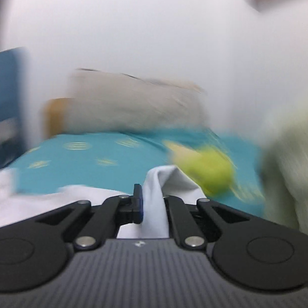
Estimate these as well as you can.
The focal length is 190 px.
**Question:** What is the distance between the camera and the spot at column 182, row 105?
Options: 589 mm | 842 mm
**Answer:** 842 mm

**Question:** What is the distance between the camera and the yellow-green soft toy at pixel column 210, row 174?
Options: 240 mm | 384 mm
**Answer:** 384 mm

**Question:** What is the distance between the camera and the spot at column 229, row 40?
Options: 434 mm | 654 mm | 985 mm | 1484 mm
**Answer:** 985 mm

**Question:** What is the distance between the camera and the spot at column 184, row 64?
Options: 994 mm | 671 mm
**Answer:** 994 mm

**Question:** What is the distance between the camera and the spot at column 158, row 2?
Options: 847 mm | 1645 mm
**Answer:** 847 mm

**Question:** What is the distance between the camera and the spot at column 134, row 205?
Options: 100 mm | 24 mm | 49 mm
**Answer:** 100 mm

